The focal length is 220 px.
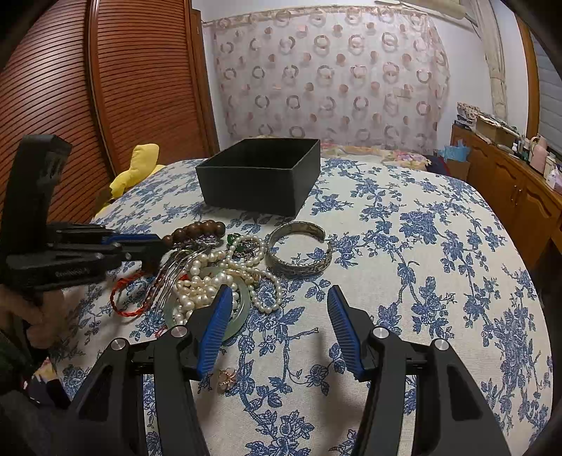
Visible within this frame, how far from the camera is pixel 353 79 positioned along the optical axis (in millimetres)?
1505

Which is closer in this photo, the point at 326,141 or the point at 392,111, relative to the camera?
the point at 392,111

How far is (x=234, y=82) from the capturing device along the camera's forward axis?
1791mm

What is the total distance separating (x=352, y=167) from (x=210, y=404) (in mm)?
368

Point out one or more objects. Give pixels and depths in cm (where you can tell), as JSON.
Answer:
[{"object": "box", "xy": [260, 175], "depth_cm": 21.9}, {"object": "small pinkish-gold ring", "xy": [227, 377]}, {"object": "cuff", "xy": [299, 249], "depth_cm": 20.0}, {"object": "yellow plush toy", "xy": [135, 168], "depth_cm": 57.6}, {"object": "pearls", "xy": [211, 277], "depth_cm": 16.7}]

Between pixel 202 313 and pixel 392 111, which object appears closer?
pixel 202 313

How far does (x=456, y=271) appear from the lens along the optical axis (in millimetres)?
152

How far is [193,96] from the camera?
1.07 meters

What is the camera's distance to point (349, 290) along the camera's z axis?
0.16 meters

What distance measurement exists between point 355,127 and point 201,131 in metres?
1.40

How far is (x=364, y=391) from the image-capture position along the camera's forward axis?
0.10 m

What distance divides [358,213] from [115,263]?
24.1 centimetres

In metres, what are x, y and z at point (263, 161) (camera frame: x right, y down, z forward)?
(-0.026, -0.123, 0.338)

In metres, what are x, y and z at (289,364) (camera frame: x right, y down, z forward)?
(0.006, 0.080, 0.118)

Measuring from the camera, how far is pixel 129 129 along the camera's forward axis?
0.73 metres

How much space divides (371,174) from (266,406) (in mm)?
334

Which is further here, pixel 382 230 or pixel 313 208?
pixel 313 208

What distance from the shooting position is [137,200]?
340mm
